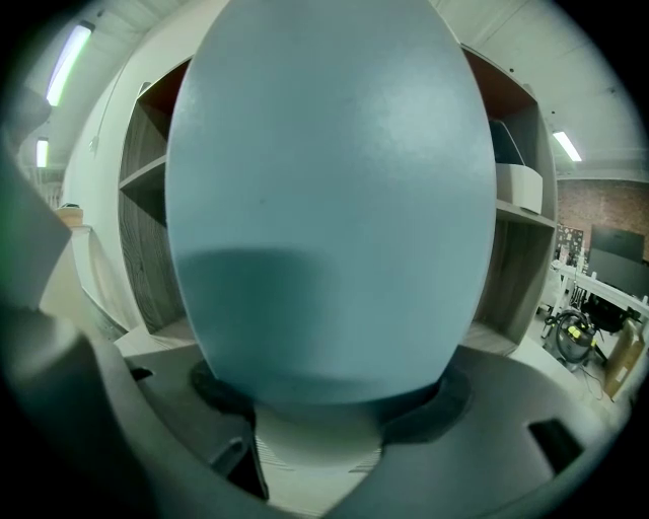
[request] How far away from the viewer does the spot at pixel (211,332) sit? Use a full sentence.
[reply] Along the camera's viewing axis, the spot at pixel (211,332) is 14.4 cm out.
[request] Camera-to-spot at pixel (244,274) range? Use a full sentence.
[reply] The spot at pixel (244,274) is at a depth of 12.3 cm.
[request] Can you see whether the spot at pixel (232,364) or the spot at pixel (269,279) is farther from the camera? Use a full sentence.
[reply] Of the spot at pixel (232,364) and the spot at pixel (269,279), the camera is farther from the spot at pixel (232,364).
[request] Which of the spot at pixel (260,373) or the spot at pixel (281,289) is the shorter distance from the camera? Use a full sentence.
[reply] In the comparison between the spot at pixel (260,373) and the spot at pixel (281,289), the closer to the camera is the spot at pixel (281,289).
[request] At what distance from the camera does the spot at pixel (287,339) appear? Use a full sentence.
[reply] Seen from the camera, the spot at pixel (287,339) lies at a depth of 13.8 cm.
